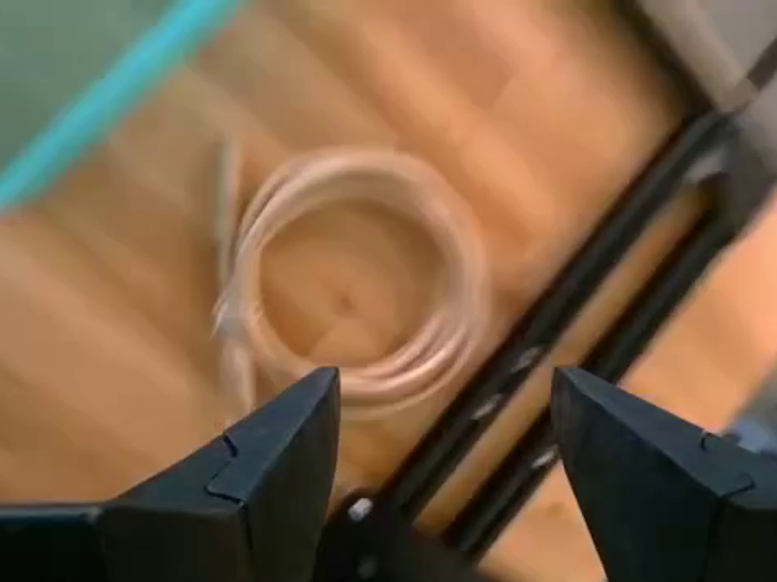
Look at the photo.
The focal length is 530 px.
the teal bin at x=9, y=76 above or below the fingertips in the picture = above
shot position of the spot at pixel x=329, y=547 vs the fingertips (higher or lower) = lower
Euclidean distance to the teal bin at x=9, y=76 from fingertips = 25.0 centimetres
